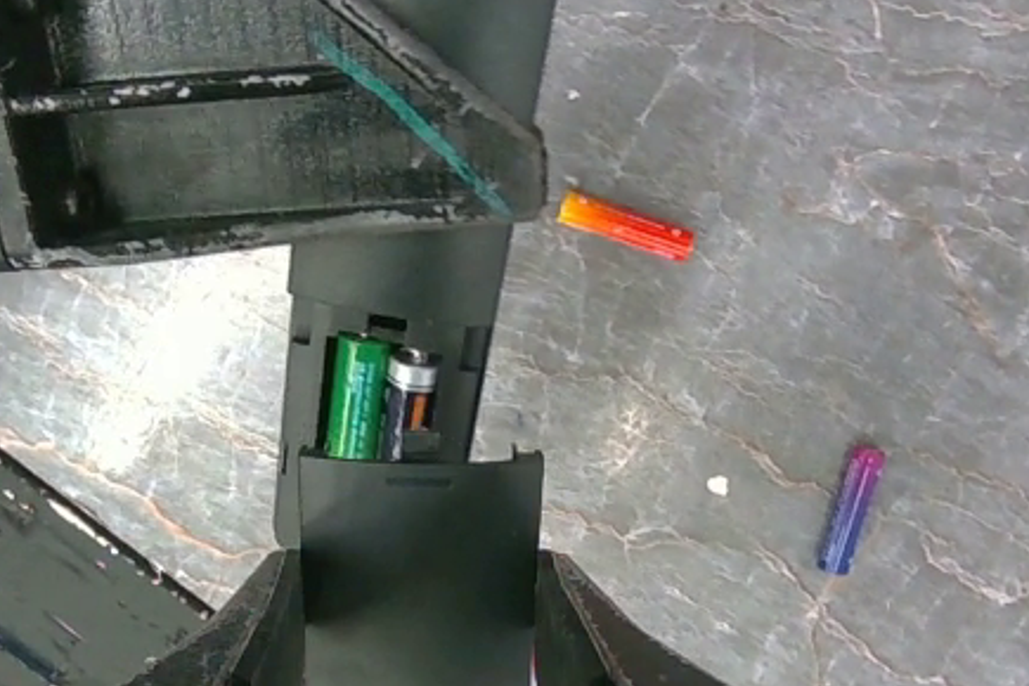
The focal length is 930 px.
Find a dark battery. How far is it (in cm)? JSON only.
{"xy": [415, 370], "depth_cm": 16.8}
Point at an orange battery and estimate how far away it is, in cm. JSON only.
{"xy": [583, 211], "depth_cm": 28.9}
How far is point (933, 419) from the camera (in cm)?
30.1
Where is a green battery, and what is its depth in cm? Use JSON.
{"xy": [356, 400], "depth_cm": 17.1}
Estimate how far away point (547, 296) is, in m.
0.305
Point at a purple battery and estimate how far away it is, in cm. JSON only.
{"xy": [866, 464], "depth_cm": 29.8}
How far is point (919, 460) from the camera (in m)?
0.304
